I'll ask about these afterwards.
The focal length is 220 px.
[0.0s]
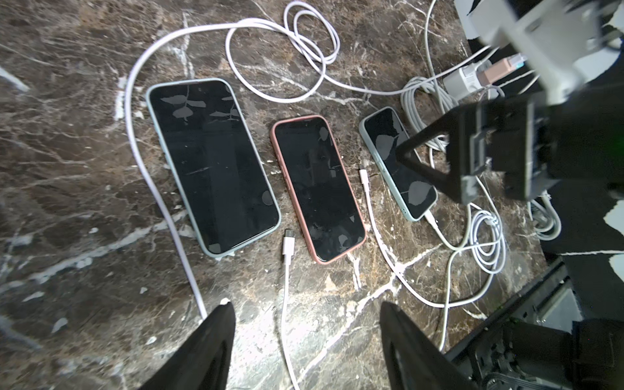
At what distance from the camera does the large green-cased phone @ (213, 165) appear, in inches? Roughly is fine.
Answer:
Looks like 8 inches.
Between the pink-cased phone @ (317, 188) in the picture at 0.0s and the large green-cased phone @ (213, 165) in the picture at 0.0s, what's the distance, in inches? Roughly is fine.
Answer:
Roughly 4 inches in a straight line.
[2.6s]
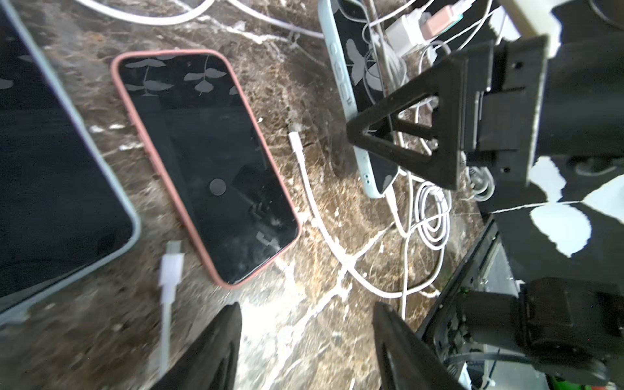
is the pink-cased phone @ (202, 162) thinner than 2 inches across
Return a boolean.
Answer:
False
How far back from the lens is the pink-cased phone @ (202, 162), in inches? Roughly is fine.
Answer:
6 inches, roughly.
